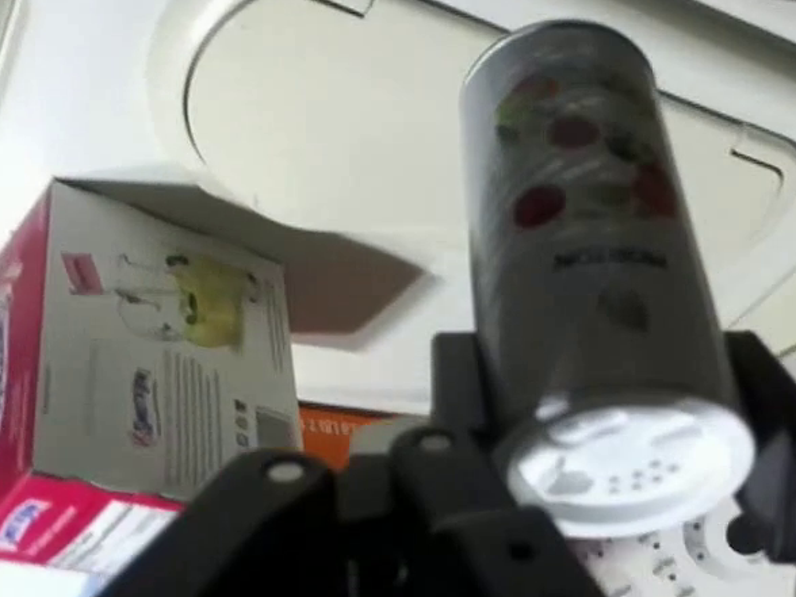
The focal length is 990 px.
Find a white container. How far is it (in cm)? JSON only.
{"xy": [582, 210], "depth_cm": 16.1}
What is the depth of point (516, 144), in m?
0.177
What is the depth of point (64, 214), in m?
0.444
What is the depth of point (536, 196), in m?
0.167
